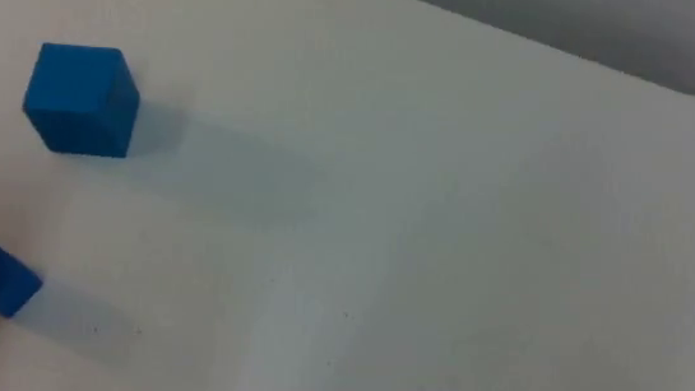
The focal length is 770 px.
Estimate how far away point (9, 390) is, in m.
0.439
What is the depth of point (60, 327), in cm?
45.6
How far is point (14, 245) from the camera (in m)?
0.481
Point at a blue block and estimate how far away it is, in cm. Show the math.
Location: (82, 99)
Opposite edges: (25, 95), (138, 105)
Size in the image = √((138 - 25)² + (105 - 95)²) = 113 px
Real size ≈ 7.2 cm
Depth = focal length × real size / size in the image = 770 × 7.2 / 113 = 49.1 cm
